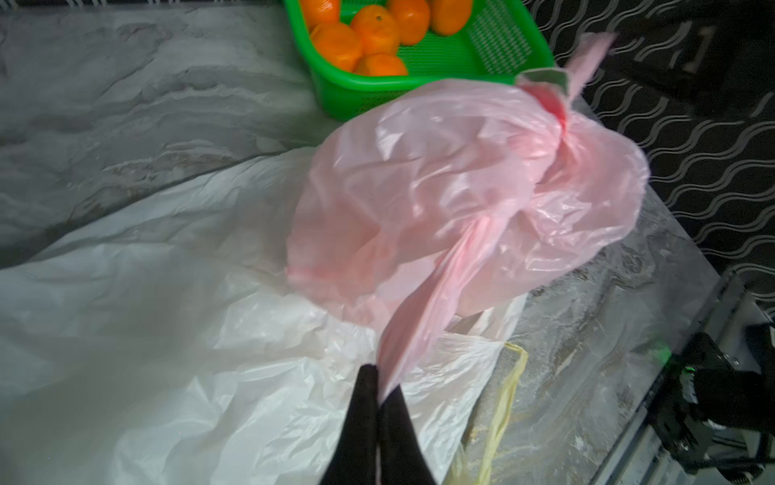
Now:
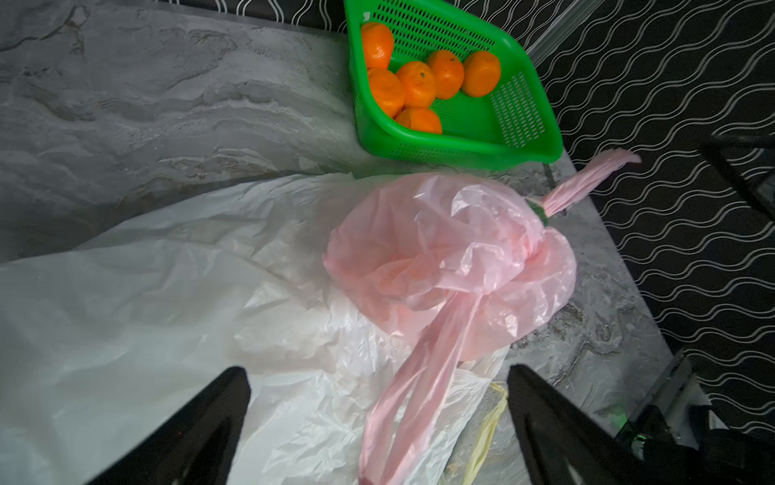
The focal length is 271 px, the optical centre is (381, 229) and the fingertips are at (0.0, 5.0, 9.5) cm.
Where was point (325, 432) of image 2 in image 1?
[320, 421]
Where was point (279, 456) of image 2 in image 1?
[269, 453]
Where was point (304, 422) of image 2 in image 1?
[294, 414]
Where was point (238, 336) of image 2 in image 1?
[205, 334]
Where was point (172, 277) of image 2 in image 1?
[119, 281]
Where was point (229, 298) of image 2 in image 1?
[191, 296]
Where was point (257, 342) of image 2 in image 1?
[230, 337]
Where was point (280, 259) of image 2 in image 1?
[249, 248]
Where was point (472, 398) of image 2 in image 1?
[483, 365]
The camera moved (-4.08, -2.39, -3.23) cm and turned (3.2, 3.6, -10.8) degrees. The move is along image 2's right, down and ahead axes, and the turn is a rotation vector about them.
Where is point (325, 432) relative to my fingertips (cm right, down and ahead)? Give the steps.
Match in image 1: (320, 421)
Lens distortion: small
Corrected for the turn = (320, 421) rotated by (-3.2, -3.6, 10.8) degrees = (260, 431)
Disparity in x = 260 − 325 = -65 px
Pixels from centre = 260 − 381 = -121 px
Depth = (focal length × move right − pixels from centre × move ahead) ÷ disparity = (271 × (-4.08) − (-121) × (-3.23)) ÷ (-65) = (-1105.68 − 390.83) ÷ (-65) = -1496.51 ÷ (-65) = 23.0 cm
Right of the camera ≈ -4.8 cm
Down from the camera ≈ 16.1 cm
Offset = (right, down, depth) − fingertips = (-4.8, 16.1, 23.0) − (0.0, 5.0, 9.5) = (-4.8, 11.1, 13.5) cm
Between the fingers? no
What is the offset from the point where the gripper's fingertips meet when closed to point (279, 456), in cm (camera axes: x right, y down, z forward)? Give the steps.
Match in image 1: (269, 453)
Lens distortion: small
Corrected for the turn = (269, 453) rotated by (-3.2, -3.6, 10.8) degrees = (197, 459)
Disparity in x = 197 − 279 = -82 px
Pixels from centre = 197 − 381 = -184 px
Depth = (focal length × move right − pixels from centre × move ahead) ÷ disparity = (271 × (-4.08) − (-184) × (-3.23)) ÷ (-82) = (-1105.68 − 594.32) ÷ (-82) = -1700 ÷ (-82) = 20.7 cm
Right of the camera ≈ -7.8 cm
Down from the camera ≈ 16.2 cm
Offset = (right, down, depth) − fingertips = (-7.8, 16.2, 20.7) − (0.0, 5.0, 9.5) = (-7.8, 11.2, 11.2) cm
Between the fingers? no
